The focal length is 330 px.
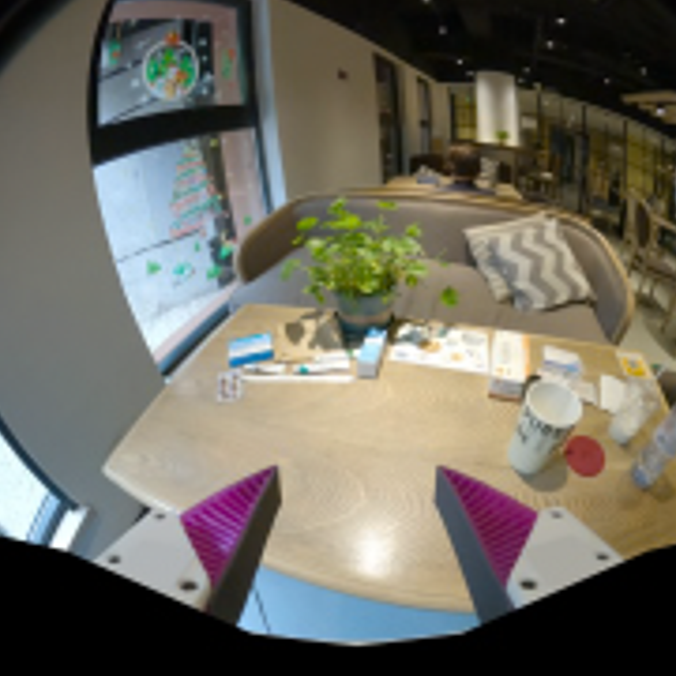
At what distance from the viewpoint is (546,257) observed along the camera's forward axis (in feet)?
3.815

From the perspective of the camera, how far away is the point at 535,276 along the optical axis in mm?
1169

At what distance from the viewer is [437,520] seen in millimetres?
389

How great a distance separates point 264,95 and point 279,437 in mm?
1927

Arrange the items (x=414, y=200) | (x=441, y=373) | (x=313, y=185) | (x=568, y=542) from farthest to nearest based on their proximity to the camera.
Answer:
(x=313, y=185) → (x=414, y=200) → (x=441, y=373) → (x=568, y=542)

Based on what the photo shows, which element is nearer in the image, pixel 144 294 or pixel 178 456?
pixel 178 456

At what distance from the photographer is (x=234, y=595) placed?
69 mm

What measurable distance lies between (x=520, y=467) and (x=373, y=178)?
3.325 meters

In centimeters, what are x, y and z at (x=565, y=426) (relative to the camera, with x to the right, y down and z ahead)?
(29.4, 11.4, 34.0)

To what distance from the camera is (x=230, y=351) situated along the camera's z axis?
720 mm

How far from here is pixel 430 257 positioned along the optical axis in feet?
5.184

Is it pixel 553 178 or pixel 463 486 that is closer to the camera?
pixel 463 486

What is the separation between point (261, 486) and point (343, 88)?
306.0cm

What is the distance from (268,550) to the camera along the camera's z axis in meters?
0.375

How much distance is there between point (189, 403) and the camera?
63.4 cm

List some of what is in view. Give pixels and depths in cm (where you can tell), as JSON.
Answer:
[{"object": "light wooden table", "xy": [351, 437], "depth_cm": 53.2}, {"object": "white box", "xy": [508, 358], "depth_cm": 57.2}, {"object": "potted green plant", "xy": [362, 268], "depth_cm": 65.1}, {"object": "flat book", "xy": [294, 366], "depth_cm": 70.0}, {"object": "pale cylindrical cup", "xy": [542, 430], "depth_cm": 35.9}, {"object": "clear bottle-like vessel", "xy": [659, 433]}]

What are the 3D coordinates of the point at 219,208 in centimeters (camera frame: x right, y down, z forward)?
(-62.9, -68.1, 155.5)

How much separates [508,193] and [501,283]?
4.970 ft
